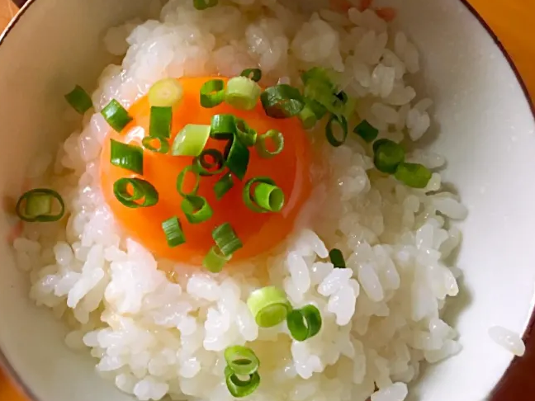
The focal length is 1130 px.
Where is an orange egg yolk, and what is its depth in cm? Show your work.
Location: (224, 208)
Edge pixels: (102, 181), (309, 181)
Apparent size = 309 - 102 = 207 px
Real size ~ 4.0 cm
Depth = focal length * real size / apparent size = 1130 * 4.0 / 207 = 21.8 cm
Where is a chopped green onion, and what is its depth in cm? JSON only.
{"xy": [40, 205], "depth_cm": 22.5}
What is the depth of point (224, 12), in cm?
23.2
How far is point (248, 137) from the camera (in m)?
0.211
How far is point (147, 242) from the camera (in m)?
0.218
